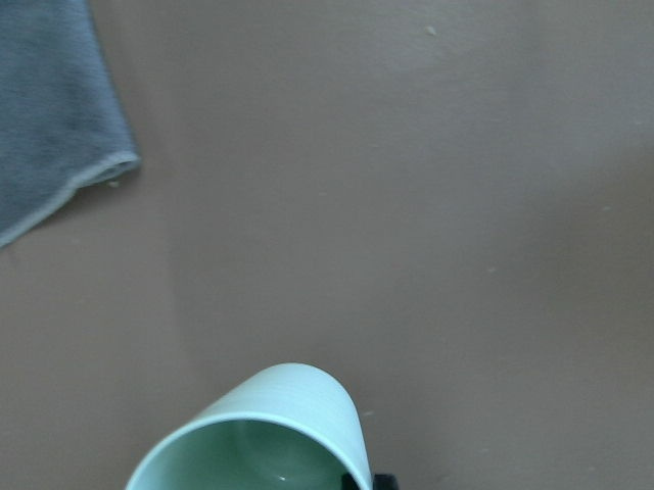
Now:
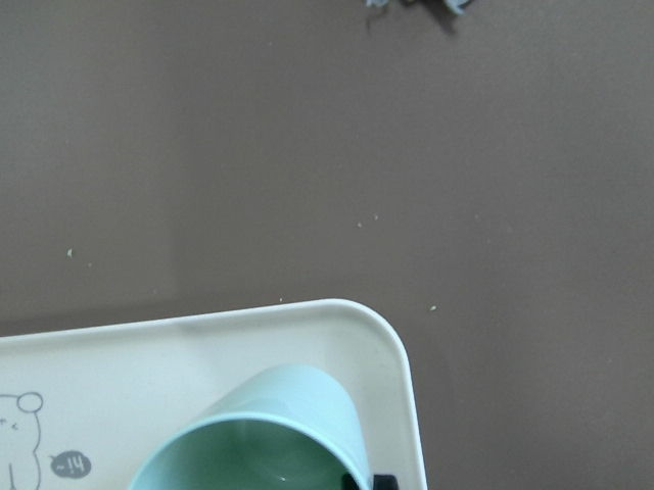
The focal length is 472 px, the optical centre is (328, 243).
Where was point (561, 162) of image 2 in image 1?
[68, 393]
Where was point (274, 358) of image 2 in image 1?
out of view
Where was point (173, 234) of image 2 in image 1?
out of view
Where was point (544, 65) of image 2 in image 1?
[58, 309]
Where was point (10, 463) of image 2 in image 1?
out of view
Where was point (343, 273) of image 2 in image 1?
out of view
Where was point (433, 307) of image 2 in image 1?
out of view
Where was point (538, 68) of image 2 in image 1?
[54, 311]
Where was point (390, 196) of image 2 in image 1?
out of view
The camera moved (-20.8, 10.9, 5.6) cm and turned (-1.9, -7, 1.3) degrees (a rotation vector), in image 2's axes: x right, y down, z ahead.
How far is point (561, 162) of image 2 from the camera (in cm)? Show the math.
Match in image 1: (68, 393)
Lens distortion: small
Without the rotation = (68, 393) rotated by (1.9, 7, -1.3) degrees = (144, 373)
Parallax in x = 144 - 561 = -417 px
Pixels from centre = 144 - 328 = -184 px
Depth = (focal length * move right - pixels from centre * move ahead) / parallax = (472 * (-20.8) - (-184) * 5.6) / (-417) = (-9817.6 - (-1030.4)) / (-417) = -8787.2 / (-417) = 21.1 cm
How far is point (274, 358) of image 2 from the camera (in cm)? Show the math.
Match in image 1: out of view, so can't triangulate
Estimated depth ≈ 24.1 cm
